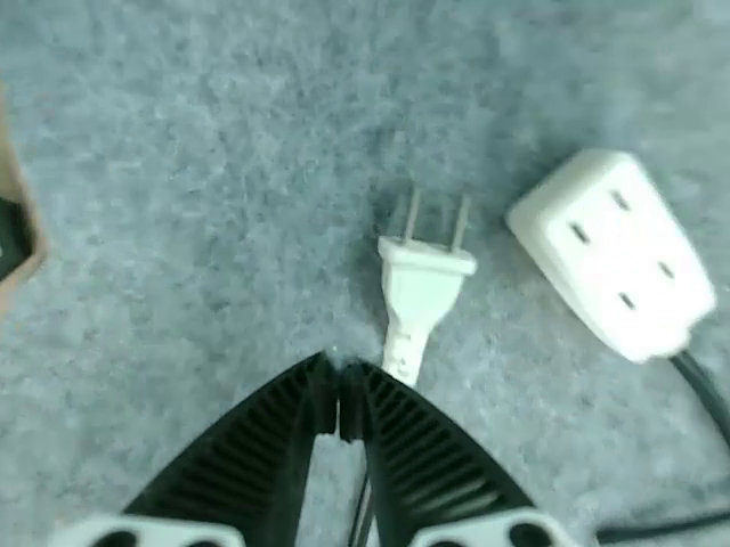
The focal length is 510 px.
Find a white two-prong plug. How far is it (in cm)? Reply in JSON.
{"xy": [422, 279], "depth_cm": 13.6}
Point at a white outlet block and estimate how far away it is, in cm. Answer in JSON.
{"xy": [610, 256], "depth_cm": 12.6}
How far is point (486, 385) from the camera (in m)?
0.149
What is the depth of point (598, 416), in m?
0.155
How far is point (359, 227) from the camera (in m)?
0.137
